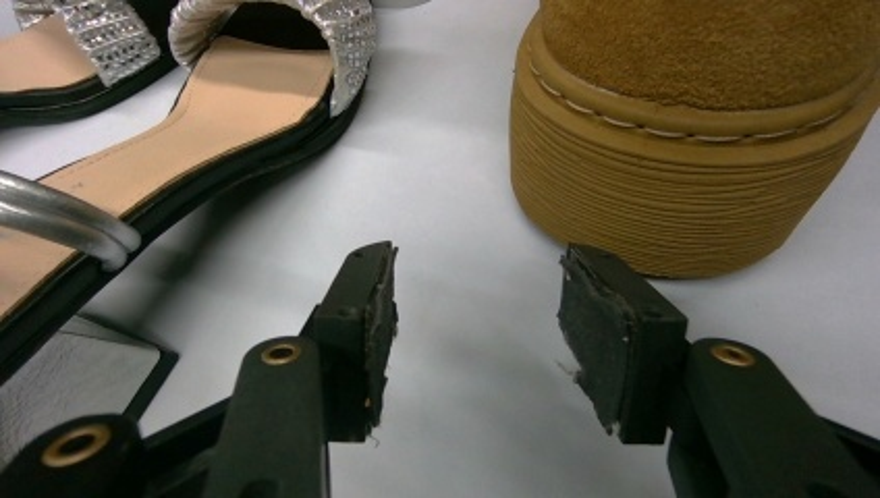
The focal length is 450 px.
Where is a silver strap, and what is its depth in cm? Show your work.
Pixel: (40, 212)
Edges: (56, 241), (74, 197)
Size in the image = sqrt((74 - 56)**2 + (241 - 197)**2) = 48 px
Actual size ~ 1.0 cm
Distance from the camera = focal length * actual size / size in the image = 450 * 1.0 / 48 = 9.4 cm
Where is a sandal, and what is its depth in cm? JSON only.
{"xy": [264, 108], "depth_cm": 17.2}
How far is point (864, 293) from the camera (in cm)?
11.4
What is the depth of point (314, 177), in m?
0.17
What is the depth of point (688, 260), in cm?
11.3
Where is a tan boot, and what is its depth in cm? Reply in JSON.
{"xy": [694, 104], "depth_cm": 9.1}
